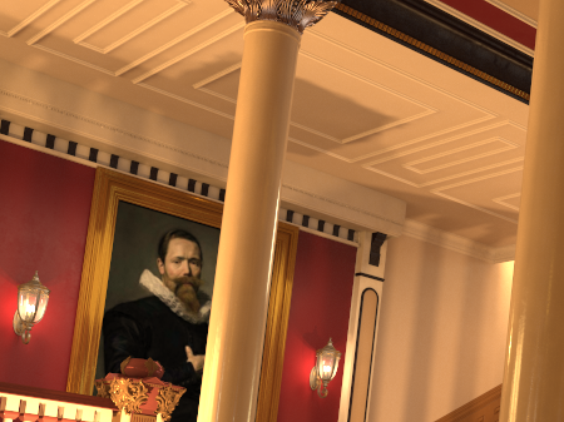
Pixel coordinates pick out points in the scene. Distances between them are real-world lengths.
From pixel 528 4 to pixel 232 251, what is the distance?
10.1 feet

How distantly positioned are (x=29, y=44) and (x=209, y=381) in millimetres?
4966

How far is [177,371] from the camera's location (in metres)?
12.1

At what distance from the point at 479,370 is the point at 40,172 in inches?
259

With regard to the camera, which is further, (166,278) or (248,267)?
(166,278)

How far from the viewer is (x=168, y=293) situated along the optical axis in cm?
1217

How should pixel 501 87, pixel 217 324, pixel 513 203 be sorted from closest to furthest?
pixel 217 324 < pixel 501 87 < pixel 513 203

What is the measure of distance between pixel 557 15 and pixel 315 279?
30.1 ft

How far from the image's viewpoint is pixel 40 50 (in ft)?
35.7

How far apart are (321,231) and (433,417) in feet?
9.95

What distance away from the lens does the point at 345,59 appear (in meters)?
10.1

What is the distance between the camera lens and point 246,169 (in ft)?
23.4

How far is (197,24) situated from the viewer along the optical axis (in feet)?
32.3

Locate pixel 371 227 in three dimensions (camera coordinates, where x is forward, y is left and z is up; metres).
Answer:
(13.46, -1.08, -0.19)

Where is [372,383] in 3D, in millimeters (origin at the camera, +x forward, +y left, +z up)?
(13851, -1160, -2182)

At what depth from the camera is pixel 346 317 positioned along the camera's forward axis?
13.5 m

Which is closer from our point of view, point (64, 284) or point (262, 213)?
point (262, 213)

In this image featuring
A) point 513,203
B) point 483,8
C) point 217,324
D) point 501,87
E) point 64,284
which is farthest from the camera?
point 513,203

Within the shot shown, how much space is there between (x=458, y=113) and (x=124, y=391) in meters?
4.76

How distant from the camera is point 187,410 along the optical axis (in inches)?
474

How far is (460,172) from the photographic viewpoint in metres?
12.5

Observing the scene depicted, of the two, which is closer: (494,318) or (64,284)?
(64,284)

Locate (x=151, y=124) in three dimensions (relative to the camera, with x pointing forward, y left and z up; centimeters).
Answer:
(1198, 134, 85)
